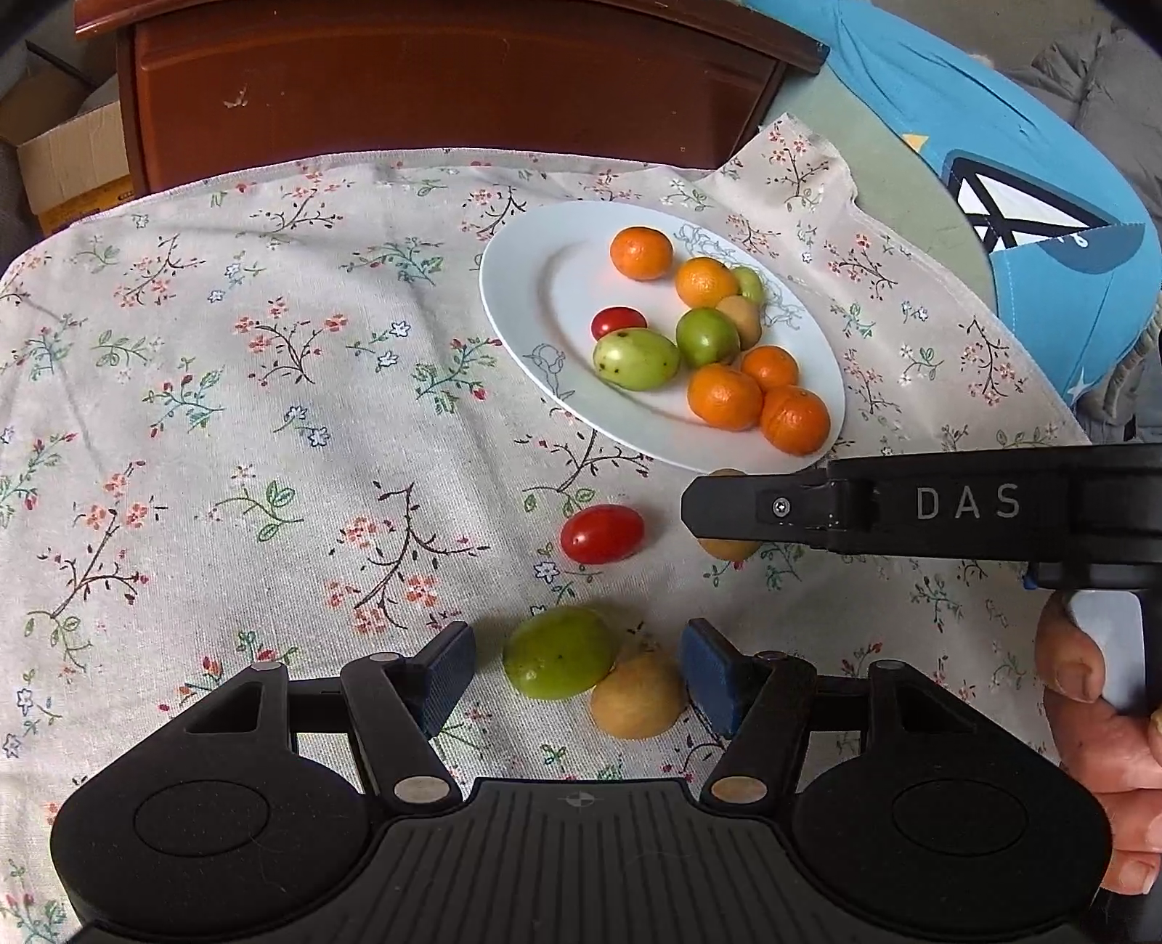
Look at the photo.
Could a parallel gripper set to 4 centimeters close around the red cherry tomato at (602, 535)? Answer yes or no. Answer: yes
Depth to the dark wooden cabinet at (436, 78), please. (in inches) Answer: about 9.4 inches
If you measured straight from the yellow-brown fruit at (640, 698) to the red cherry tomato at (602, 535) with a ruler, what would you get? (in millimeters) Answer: about 57 millimeters
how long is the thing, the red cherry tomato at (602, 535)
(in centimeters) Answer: about 3.0 centimeters
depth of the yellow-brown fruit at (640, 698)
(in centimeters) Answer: about 14.9 centimeters
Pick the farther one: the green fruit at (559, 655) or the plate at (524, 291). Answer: the plate
